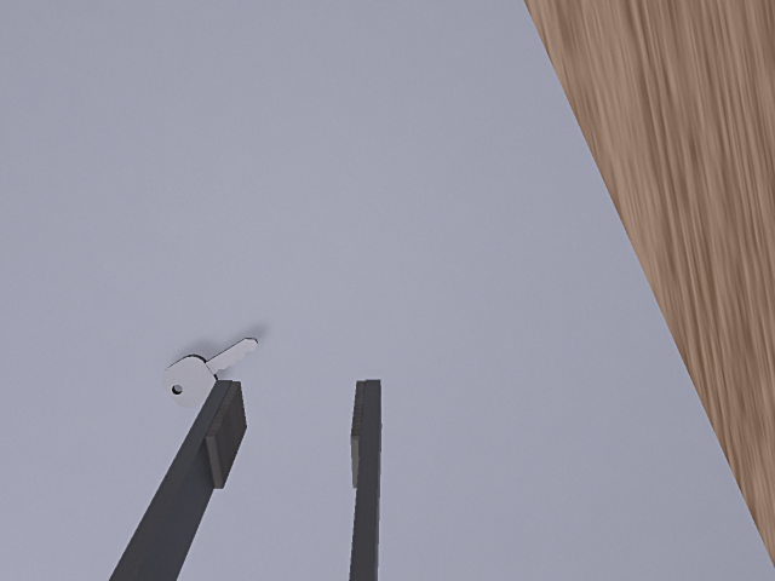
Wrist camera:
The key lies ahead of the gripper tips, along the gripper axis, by 8 centimeters.
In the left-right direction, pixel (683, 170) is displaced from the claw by 14 centimeters to the right.
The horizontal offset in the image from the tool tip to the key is 5 centimeters to the left.
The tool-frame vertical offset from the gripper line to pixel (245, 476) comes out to 9 centimeters down.
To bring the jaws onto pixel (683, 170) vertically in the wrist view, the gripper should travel 3 centimeters up.
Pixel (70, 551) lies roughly 16 centimeters from the fingertips.
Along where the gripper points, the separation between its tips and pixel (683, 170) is 12 centimeters.
